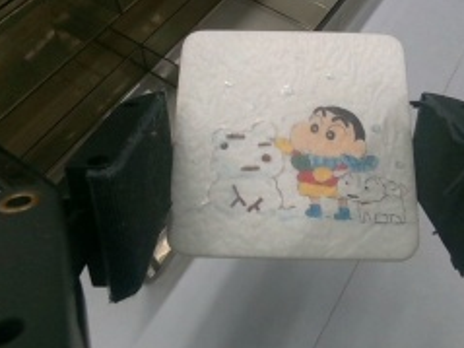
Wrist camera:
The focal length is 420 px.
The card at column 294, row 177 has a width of 52 millimeters.
